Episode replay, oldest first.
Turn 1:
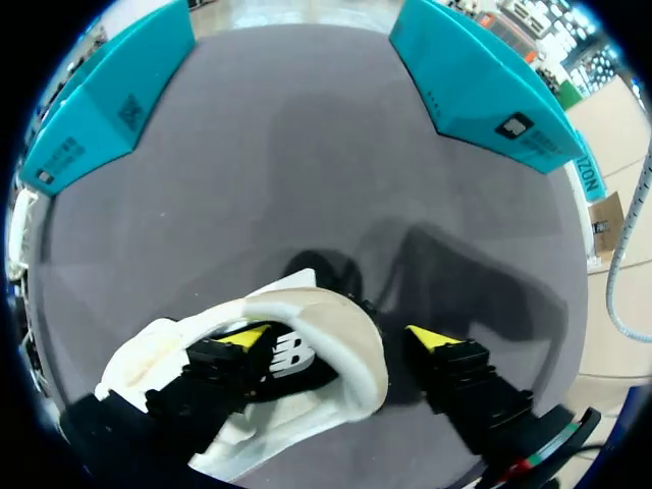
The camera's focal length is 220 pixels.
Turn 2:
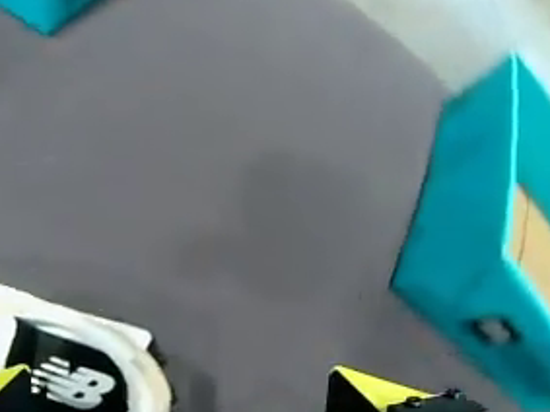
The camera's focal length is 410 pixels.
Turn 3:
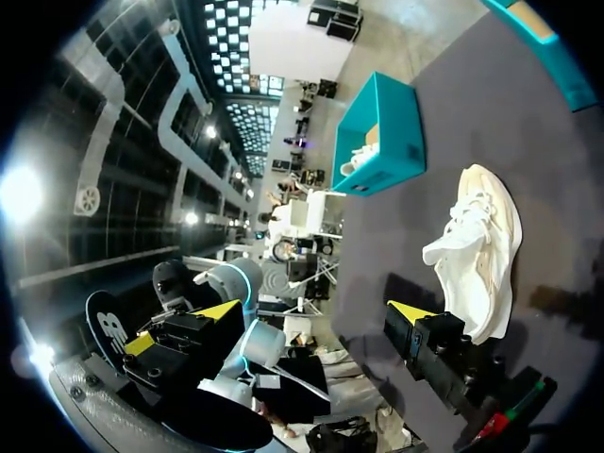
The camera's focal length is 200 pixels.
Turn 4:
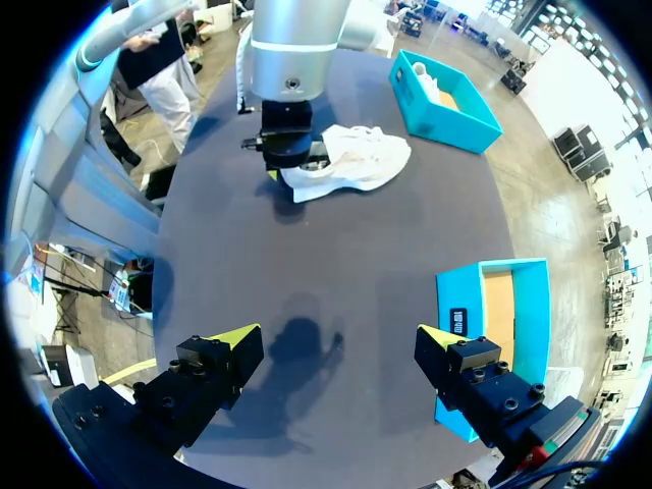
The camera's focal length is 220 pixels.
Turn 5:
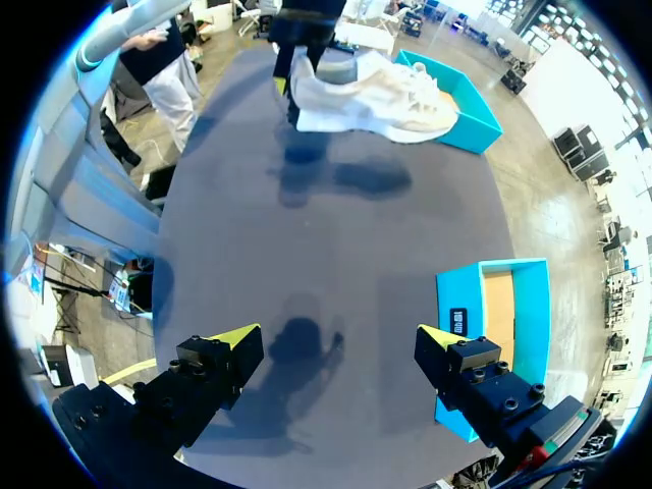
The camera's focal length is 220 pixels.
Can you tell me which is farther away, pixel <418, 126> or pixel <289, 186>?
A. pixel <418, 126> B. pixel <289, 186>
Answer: B.
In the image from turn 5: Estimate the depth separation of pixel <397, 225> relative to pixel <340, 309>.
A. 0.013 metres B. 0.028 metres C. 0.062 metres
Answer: C.
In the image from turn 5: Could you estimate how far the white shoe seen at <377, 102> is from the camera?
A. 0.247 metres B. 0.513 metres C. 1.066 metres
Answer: A.
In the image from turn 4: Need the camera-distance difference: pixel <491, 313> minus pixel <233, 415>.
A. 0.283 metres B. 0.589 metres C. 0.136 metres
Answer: C.
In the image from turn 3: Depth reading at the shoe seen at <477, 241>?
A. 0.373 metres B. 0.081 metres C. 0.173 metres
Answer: C.
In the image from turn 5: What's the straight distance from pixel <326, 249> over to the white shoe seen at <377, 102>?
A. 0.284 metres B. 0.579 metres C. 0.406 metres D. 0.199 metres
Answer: A.
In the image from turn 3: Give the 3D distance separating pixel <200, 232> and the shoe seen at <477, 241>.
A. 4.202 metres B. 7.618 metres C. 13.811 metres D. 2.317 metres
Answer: B.
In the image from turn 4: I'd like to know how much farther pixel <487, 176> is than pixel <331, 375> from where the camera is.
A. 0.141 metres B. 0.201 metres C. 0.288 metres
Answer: B.
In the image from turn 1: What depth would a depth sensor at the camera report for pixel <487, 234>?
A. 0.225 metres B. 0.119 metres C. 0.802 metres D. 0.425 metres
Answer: A.
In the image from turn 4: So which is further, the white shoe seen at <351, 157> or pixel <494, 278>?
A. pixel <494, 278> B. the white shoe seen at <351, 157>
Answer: A.
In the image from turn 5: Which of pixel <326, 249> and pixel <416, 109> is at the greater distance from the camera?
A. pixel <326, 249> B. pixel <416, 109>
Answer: A.
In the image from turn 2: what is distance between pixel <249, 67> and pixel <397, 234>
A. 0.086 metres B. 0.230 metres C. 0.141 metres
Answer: B.
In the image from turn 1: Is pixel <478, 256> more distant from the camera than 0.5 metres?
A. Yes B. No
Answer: B.
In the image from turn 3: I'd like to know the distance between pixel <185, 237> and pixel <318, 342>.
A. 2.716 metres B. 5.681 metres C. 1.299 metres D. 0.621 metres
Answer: B.
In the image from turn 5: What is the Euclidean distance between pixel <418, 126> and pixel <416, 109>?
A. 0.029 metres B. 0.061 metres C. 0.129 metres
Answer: A.
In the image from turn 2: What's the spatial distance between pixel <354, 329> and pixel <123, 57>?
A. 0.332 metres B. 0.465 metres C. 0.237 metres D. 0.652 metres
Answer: A.
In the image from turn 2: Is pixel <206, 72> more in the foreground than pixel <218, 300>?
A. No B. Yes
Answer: A.
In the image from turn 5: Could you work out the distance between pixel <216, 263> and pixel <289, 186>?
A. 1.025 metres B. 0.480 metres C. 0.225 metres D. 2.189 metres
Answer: C.
